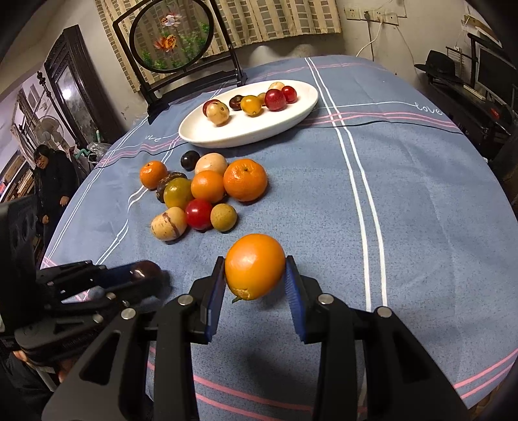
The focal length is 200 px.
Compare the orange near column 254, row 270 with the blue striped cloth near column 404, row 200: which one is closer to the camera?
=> orange
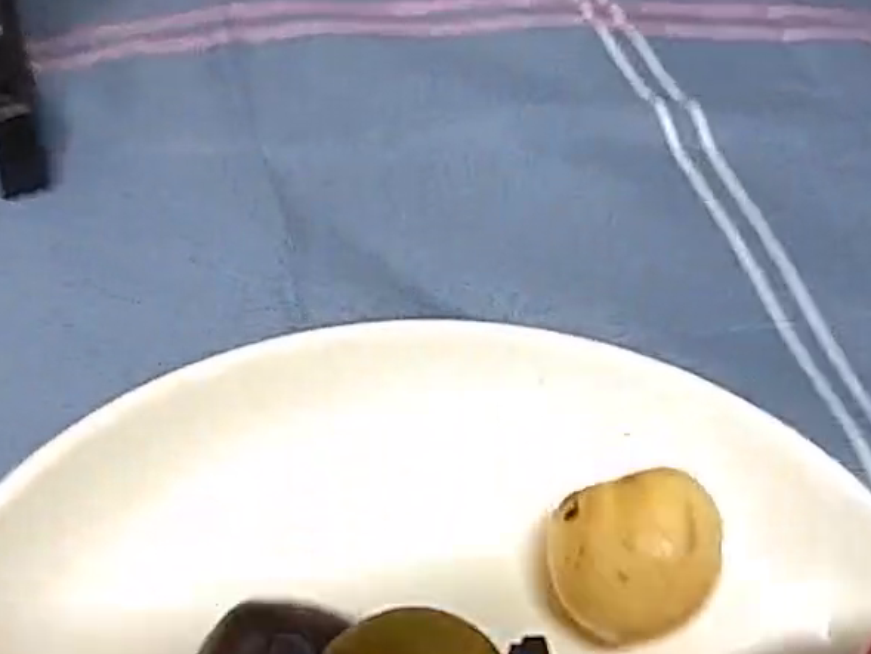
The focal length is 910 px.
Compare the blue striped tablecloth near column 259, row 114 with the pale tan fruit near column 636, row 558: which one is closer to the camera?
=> pale tan fruit
